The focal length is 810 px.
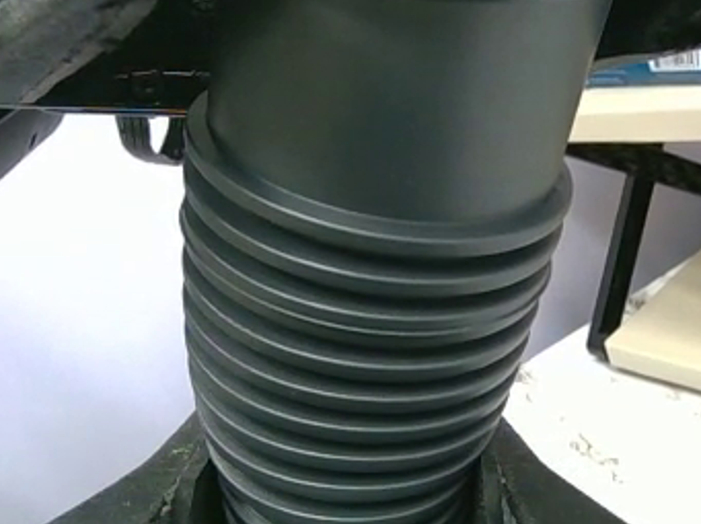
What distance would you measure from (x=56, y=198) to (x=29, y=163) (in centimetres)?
3.1

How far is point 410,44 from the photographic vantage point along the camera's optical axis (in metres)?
0.074

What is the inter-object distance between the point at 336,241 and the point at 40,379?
2.038ft

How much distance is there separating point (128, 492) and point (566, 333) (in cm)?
68.1

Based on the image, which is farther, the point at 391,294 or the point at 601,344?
the point at 601,344

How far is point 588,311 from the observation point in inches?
29.09

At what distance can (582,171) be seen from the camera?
2.281 ft

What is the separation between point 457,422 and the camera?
0.097m

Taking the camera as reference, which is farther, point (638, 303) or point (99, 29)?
point (638, 303)

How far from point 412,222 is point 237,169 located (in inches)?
0.79

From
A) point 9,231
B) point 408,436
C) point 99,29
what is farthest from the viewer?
point 9,231

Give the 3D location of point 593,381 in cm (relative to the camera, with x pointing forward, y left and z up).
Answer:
(64.5, -19.8, -9.7)

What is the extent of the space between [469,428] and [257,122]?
0.152 ft

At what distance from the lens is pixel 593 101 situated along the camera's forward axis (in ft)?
1.660

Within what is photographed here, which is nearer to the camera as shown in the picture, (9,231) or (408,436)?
(408,436)

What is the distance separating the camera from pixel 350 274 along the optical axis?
8.4 cm

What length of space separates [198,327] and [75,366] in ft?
1.940

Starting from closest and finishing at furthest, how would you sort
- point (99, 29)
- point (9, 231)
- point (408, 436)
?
1. point (99, 29)
2. point (408, 436)
3. point (9, 231)

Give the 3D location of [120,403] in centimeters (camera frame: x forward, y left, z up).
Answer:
(67.0, 19.0, -11.8)

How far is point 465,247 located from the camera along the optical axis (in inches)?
3.33

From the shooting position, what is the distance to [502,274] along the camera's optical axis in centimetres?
8.8

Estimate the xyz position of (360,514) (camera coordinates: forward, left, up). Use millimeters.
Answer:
(100, -1, -32)

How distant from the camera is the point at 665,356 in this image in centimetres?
58.5
